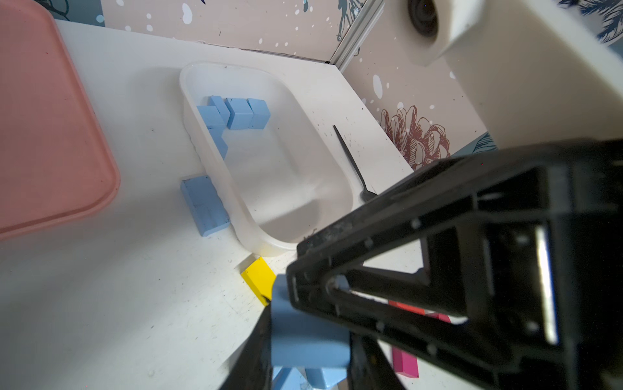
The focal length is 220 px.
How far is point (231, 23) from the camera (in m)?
0.427
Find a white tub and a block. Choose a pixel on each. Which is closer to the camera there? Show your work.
White tub: pixel (280, 182), depth ~ 32.4 cm
Block: pixel (211, 217), depth ~ 23.3 cm
Depths: 23.3 < 32.4
Answer: block
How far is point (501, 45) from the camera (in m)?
0.067
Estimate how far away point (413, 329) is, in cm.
6.6
